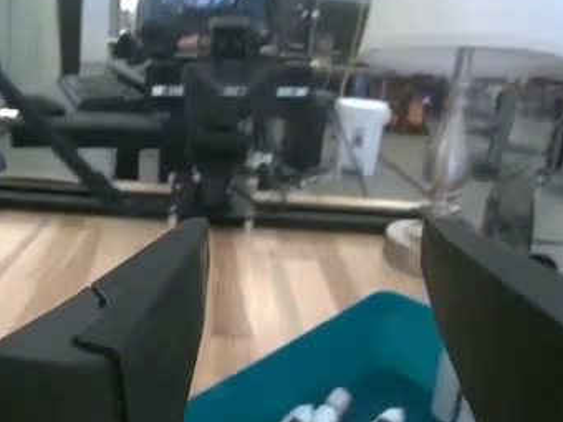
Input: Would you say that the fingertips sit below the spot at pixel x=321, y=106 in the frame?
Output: yes
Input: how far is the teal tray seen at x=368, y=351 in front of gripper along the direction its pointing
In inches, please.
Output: approx. 10.7 in
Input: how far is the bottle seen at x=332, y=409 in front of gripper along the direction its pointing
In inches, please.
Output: approx. 7.7 in
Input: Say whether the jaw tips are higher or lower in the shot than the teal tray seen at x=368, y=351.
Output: higher
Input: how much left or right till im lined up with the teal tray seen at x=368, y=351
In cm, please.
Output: right 7.8 cm
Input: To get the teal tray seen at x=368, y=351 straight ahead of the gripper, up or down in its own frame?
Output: down
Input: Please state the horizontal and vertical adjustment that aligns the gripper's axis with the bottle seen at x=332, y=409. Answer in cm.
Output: right 3.7 cm / down 25.3 cm
